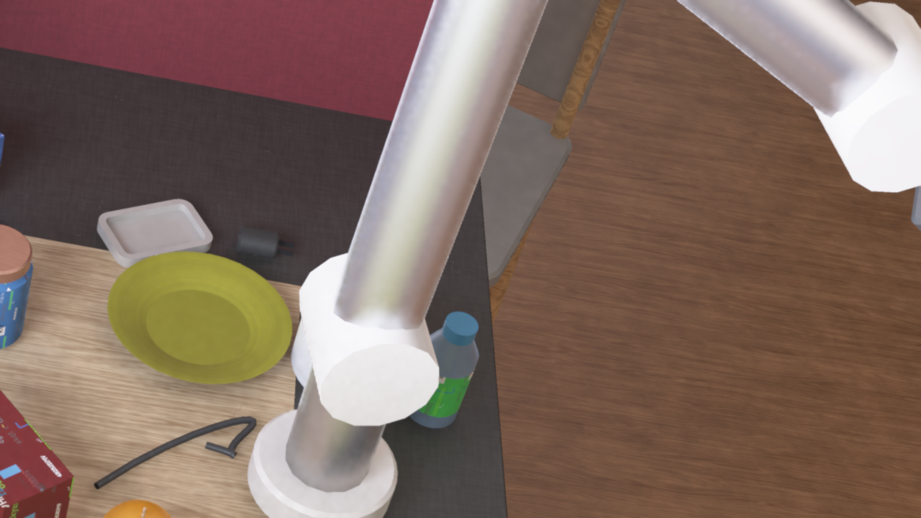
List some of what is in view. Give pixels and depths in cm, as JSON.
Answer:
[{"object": "tray", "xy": [153, 231], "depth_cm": 180.6}, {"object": "plate", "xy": [199, 317], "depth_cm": 173.6}]

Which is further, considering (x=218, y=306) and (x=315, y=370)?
(x=218, y=306)

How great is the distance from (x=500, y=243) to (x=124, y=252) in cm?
101.7

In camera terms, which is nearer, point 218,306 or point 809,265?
point 218,306

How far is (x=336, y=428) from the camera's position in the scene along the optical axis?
1.531 metres

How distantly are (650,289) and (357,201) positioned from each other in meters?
1.602

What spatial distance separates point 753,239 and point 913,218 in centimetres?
216.1

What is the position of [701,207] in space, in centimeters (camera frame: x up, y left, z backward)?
(10.1, -47.2, -368.4)

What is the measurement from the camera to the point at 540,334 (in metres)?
3.284

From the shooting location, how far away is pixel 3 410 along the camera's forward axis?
58.62 inches

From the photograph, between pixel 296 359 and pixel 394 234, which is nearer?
pixel 394 234

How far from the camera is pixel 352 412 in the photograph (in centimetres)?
149.1

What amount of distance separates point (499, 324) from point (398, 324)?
5.987 ft

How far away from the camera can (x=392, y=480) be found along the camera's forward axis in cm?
161.0

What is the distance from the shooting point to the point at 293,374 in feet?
5.644

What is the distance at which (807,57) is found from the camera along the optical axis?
130.5 cm

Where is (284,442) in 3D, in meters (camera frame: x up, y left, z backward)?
(-0.157, 0.151, -1.608)

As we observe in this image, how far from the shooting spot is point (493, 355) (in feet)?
5.942
